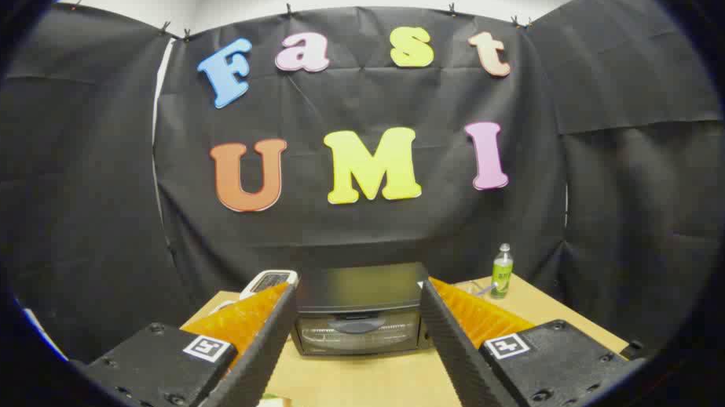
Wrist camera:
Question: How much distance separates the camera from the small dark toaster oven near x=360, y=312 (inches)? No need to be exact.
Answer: ~18 inches.

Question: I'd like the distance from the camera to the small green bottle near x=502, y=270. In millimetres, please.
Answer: ~647 millimetres.

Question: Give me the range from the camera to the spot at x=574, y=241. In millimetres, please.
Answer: ~876 millimetres.

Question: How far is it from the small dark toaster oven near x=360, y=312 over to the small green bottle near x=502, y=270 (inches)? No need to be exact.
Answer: ~18 inches.

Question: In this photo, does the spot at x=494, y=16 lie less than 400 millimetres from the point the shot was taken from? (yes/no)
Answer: No.

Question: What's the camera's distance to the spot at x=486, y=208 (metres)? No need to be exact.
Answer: ~0.93 metres.

